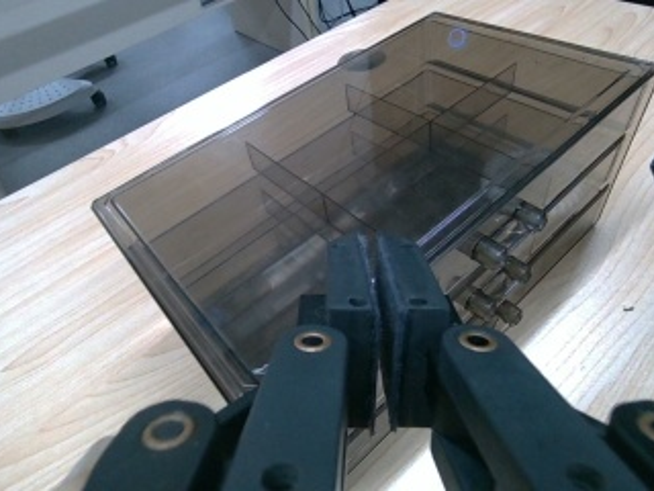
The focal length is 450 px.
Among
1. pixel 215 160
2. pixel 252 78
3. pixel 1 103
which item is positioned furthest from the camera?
pixel 1 103

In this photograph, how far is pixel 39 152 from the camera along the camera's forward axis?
1.472m

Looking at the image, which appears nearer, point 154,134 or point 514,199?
point 514,199

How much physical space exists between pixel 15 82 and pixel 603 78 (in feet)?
4.362

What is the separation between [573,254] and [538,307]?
0.153 ft

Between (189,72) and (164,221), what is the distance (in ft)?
5.547

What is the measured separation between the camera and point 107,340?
266mm

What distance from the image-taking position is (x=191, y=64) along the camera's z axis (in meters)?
1.741

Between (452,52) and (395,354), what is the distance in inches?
9.64

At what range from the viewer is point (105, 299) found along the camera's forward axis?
28.8cm

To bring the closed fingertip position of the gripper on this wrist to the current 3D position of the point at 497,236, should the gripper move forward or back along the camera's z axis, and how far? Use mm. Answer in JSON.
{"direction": "forward", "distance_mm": 55}

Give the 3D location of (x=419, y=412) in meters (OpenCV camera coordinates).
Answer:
(0.017, 0.030, 0.081)

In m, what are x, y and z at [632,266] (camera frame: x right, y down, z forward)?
(0.175, 0.012, 0.253)

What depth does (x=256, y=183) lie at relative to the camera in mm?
235

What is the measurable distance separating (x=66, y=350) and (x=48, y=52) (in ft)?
3.828

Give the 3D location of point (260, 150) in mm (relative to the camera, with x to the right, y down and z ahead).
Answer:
(-35, -50, 232)

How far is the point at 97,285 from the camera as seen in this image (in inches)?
11.69

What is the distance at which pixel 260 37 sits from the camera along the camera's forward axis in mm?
1766

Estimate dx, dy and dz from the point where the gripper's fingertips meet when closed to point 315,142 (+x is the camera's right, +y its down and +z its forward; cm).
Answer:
(-1.5, -6.5, 13.5)

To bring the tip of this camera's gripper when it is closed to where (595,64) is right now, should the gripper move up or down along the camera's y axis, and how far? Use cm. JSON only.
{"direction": "up", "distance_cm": 9.5}

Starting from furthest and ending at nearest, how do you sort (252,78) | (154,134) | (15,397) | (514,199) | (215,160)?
(252,78)
(154,134)
(15,397)
(215,160)
(514,199)

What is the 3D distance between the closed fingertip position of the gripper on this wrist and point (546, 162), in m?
0.102

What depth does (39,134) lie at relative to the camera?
1.549 m

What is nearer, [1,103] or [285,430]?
[285,430]

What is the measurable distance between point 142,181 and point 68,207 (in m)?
0.200

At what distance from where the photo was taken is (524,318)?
241mm

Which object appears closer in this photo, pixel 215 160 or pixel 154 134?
pixel 215 160
